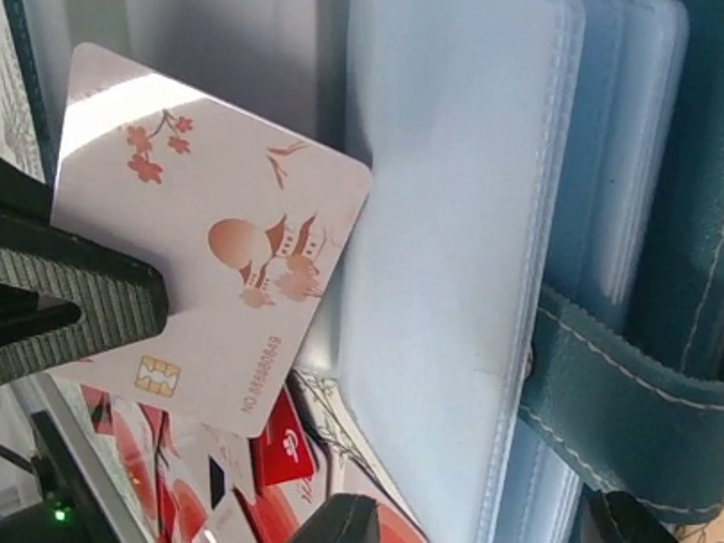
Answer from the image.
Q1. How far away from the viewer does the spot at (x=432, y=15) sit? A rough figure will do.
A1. Approximately 10 cm

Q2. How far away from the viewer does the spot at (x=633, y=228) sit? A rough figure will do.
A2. Approximately 9 cm

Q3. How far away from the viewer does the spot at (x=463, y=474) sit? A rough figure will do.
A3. Approximately 12 cm

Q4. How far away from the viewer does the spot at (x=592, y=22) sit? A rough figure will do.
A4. Approximately 8 cm

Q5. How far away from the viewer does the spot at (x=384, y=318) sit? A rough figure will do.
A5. Approximately 14 cm

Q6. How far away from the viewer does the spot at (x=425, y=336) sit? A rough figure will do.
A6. Approximately 12 cm

